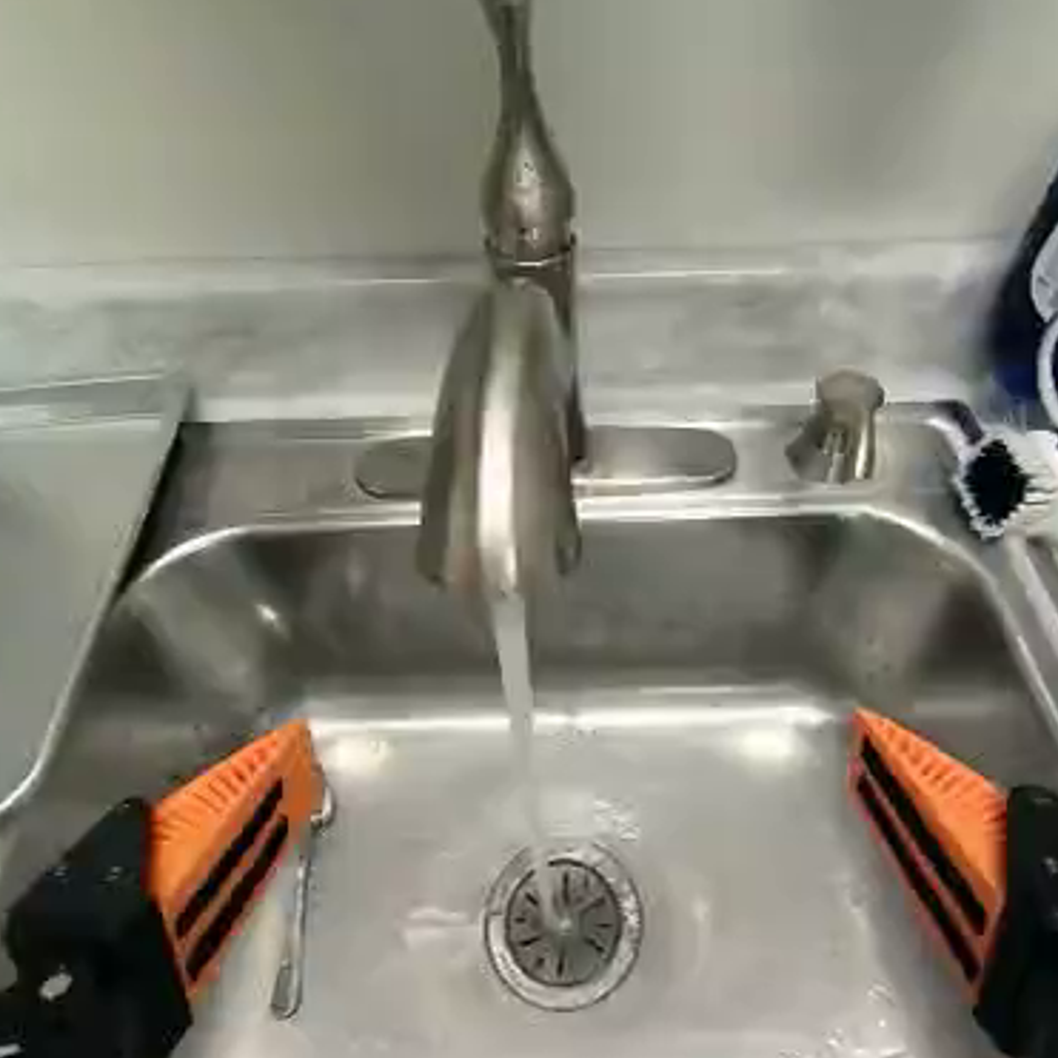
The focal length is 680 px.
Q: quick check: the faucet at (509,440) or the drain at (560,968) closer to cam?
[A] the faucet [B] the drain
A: A
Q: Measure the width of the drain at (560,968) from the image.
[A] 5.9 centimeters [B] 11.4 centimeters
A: B
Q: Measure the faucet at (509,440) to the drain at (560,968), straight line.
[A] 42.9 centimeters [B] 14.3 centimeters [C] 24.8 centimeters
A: A
